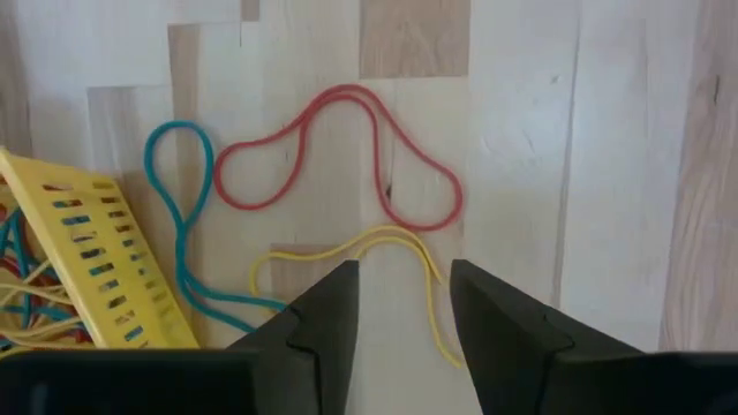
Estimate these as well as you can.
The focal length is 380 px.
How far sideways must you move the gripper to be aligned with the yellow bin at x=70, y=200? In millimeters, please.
Just about 127 mm left.
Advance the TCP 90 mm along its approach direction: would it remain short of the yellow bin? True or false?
false
